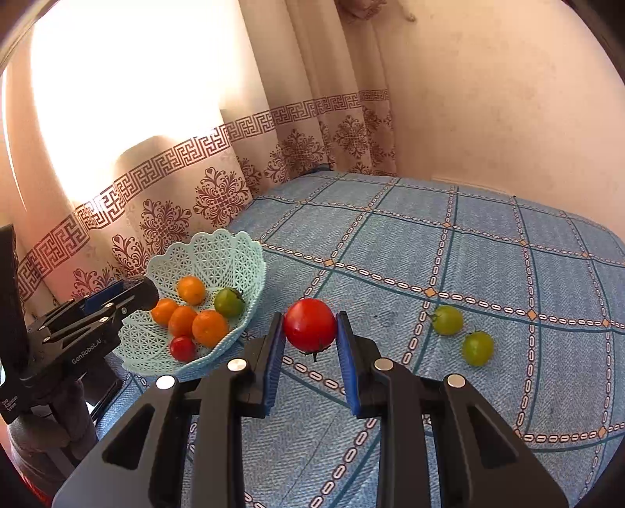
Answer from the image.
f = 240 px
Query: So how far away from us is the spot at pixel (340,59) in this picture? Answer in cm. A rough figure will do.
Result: 52 cm
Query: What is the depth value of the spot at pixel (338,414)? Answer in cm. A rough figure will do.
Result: 16 cm
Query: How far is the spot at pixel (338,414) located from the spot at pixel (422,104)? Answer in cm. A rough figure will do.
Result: 106 cm
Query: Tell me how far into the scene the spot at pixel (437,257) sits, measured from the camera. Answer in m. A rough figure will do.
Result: 0.26 m
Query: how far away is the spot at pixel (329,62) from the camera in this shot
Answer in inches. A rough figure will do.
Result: 21 in
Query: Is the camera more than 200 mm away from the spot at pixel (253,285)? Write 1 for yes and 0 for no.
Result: 1
